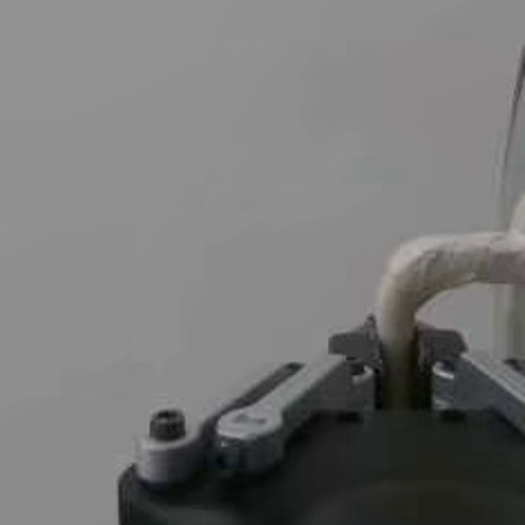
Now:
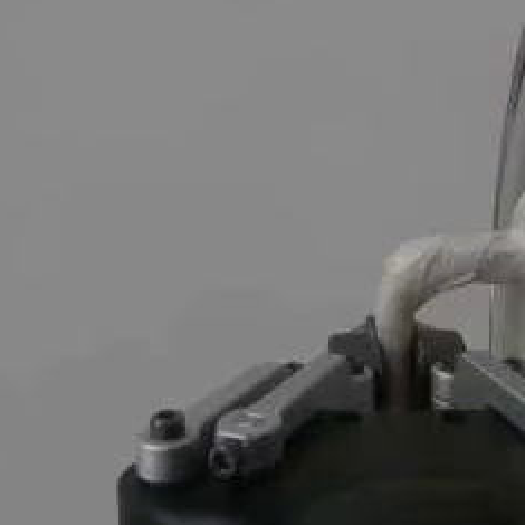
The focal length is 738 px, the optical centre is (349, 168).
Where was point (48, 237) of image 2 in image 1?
out of view
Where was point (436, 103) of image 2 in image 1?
out of view
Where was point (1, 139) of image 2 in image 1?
out of view
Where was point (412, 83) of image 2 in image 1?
out of view
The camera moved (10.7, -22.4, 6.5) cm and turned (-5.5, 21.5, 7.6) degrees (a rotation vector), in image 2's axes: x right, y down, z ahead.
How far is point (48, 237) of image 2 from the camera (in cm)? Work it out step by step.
Match in image 1: out of view, so can't triangulate
Estimated depth ≈ 49.8 cm
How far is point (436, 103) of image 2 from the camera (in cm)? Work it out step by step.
Match in image 1: out of view, so can't triangulate
Estimated depth ≈ 50.2 cm
